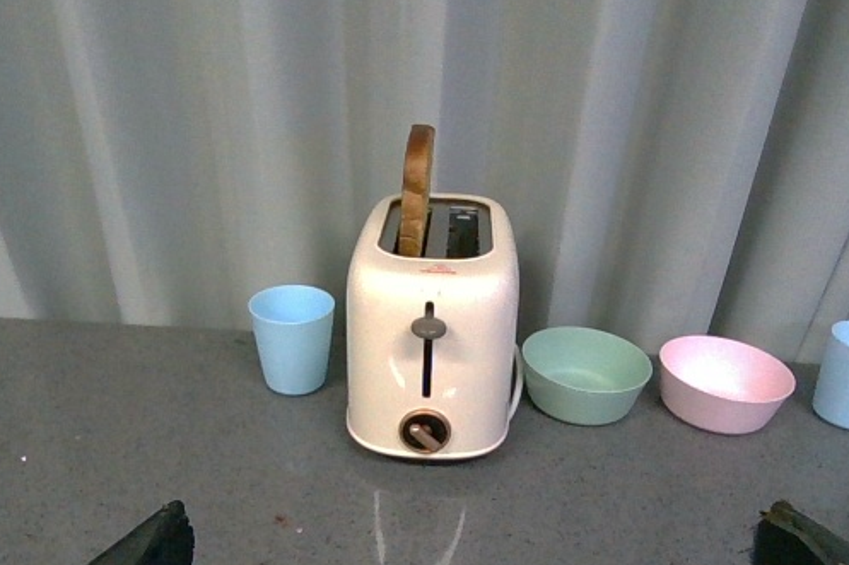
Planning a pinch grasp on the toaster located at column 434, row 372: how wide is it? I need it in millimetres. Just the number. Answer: 123
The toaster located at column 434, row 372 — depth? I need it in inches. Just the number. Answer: 19.6
